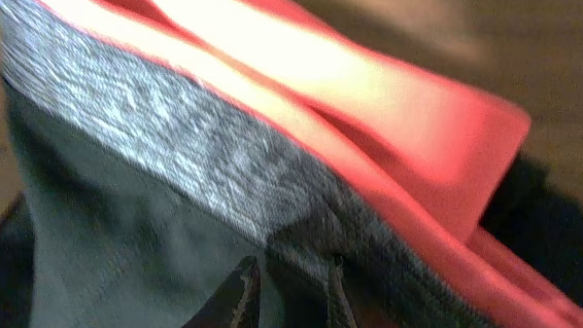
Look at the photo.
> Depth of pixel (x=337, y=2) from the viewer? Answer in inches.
About 5.3 in.
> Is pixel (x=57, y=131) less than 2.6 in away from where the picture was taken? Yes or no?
No.
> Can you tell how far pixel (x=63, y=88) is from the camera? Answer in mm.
About 136 mm.
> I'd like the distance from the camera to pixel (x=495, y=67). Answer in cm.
About 12.0 cm.
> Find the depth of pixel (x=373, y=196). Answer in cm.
About 9.5 cm.
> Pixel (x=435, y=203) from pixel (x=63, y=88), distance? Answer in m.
About 0.149 m.
